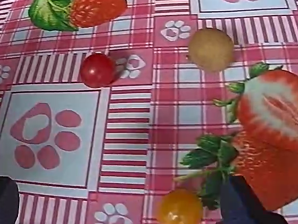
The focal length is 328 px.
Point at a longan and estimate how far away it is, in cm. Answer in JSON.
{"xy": [211, 48], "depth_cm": 17.1}
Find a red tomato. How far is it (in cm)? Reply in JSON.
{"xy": [98, 69], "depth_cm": 18.8}
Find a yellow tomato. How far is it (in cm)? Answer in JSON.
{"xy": [179, 211], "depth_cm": 13.6}
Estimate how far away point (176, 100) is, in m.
0.183
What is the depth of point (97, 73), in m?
0.188
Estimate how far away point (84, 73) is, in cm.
19.1
